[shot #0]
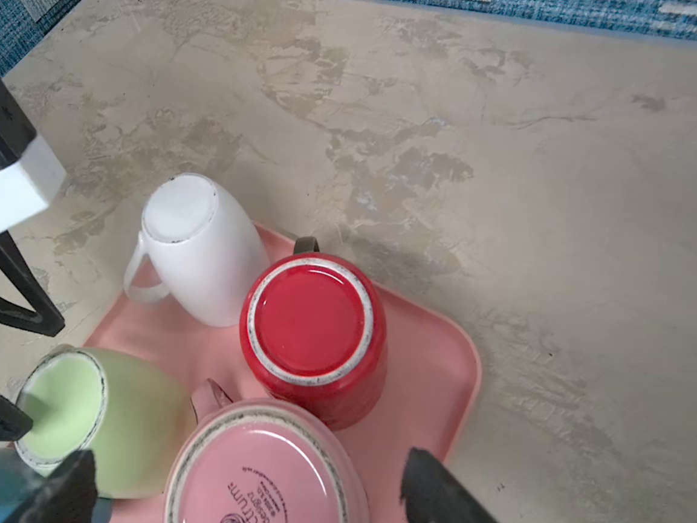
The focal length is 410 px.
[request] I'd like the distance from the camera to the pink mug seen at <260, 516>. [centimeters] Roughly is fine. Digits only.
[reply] 16
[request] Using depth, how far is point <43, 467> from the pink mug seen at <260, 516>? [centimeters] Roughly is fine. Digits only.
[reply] 12
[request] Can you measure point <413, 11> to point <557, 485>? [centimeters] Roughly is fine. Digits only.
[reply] 43
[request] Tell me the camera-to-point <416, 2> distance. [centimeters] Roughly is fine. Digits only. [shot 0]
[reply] 51
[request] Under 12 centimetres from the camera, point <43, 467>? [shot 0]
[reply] No.
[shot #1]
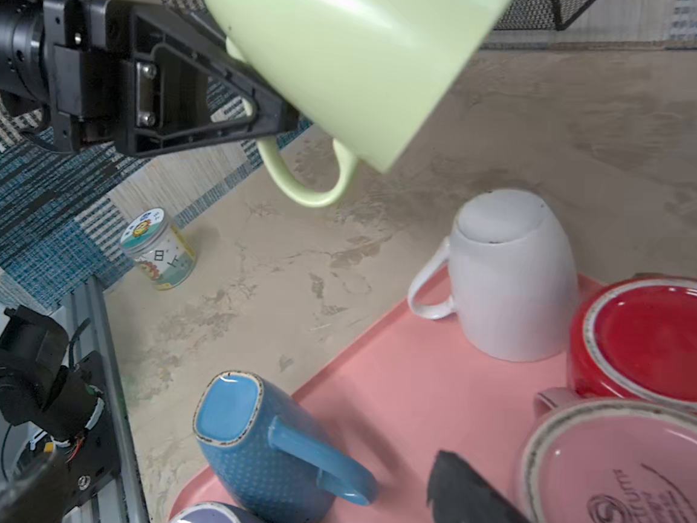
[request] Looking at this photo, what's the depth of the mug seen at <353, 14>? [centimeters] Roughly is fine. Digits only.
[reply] 13
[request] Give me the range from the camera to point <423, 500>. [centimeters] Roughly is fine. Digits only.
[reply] 30
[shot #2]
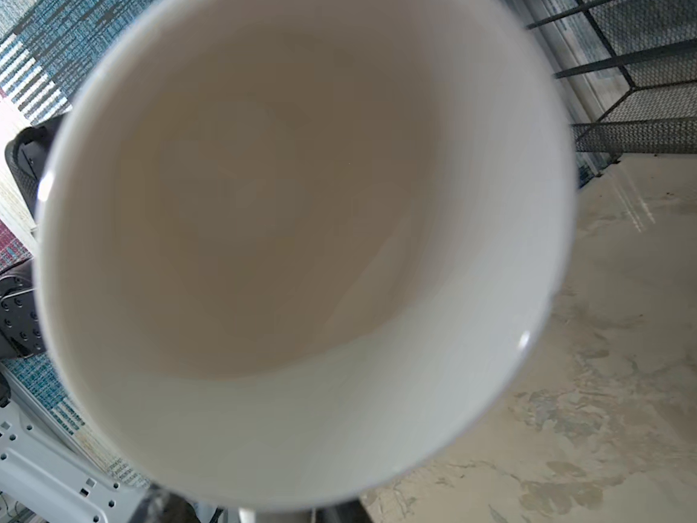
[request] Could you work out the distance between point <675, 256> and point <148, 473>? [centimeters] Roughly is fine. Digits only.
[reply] 58
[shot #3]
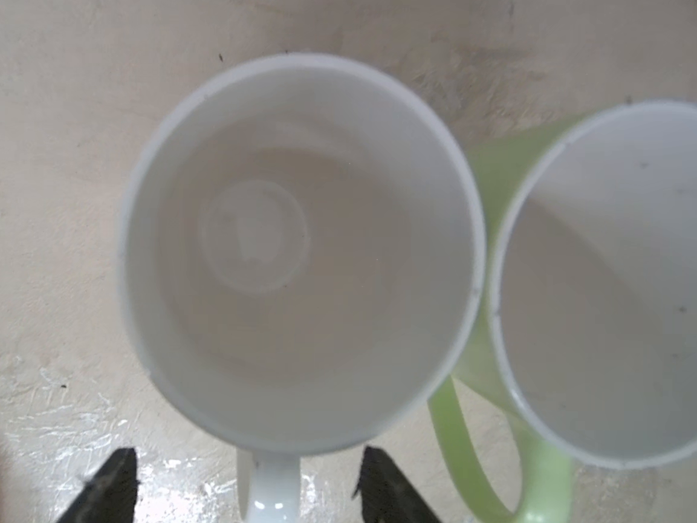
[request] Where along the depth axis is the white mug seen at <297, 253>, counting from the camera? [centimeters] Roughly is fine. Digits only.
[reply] 19
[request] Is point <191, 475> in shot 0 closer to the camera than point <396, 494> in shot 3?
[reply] No.
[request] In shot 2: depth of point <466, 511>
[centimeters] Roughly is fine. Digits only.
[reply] 41
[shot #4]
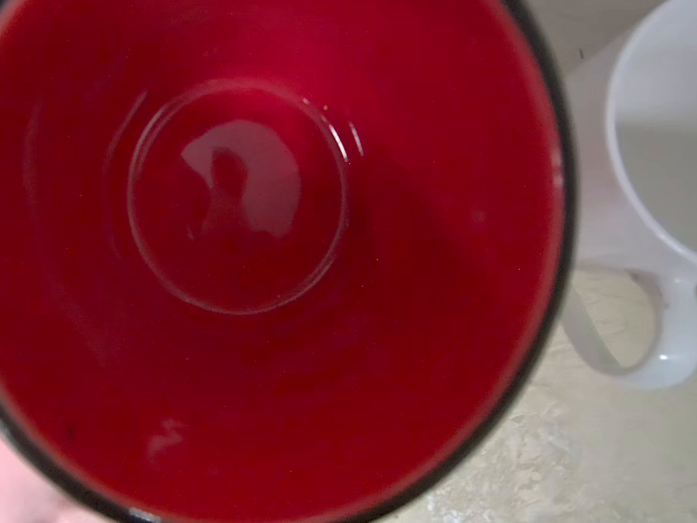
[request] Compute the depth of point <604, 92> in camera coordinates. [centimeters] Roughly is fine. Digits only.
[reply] 14
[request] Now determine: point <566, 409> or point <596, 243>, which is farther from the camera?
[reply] point <566, 409>
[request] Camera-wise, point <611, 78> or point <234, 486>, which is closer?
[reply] point <234, 486>
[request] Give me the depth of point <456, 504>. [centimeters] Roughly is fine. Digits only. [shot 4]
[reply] 23
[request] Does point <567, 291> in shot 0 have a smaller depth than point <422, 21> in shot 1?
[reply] No.
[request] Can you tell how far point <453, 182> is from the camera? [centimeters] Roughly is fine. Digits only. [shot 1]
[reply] 51
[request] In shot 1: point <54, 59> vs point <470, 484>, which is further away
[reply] point <54, 59>
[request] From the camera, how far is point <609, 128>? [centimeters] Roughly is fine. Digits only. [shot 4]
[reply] 14
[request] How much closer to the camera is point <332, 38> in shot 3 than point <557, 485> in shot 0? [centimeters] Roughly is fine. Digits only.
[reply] 9
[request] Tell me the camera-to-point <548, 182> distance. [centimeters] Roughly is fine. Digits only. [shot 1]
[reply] 46
